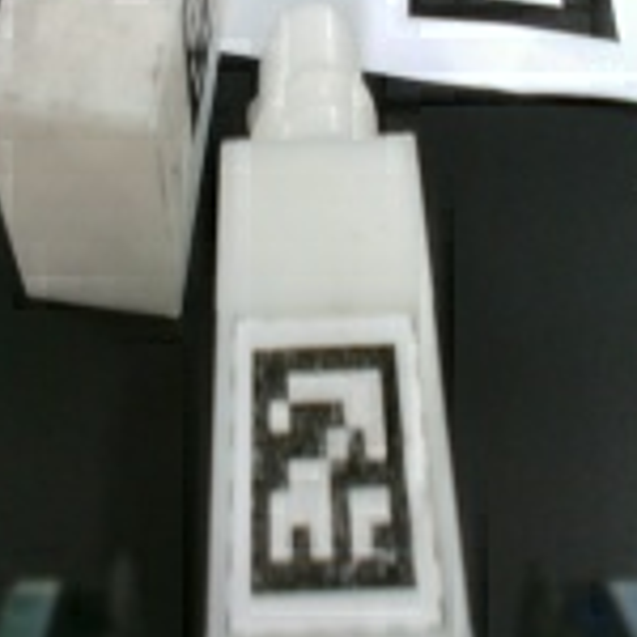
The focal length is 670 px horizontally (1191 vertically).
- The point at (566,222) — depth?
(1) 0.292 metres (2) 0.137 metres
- 2
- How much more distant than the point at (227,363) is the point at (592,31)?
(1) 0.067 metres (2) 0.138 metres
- 1
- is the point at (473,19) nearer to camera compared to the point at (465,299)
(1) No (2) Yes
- 1
